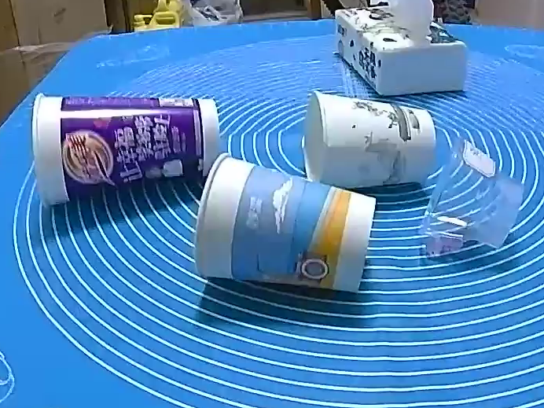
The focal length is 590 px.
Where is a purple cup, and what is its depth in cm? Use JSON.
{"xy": [125, 149], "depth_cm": 36.6}
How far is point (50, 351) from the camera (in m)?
0.297
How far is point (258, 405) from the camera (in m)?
0.265
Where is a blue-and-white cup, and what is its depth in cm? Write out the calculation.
Position in the image: (282, 236)
Edge pixels: (197, 213), (368, 244)
Size in pixels = sqrt((368 - 197)^2 + (244 - 213)^2) = 174 px
Real size: about 8.5 cm
Distance = focal length * real size / size in pixels = 590 * 8.5 / 174 = 28.8 cm
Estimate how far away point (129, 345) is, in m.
0.298
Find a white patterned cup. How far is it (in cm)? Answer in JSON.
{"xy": [369, 140], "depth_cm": 35.9}
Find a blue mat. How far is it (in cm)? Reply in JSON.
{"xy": [270, 393], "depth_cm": 27.0}
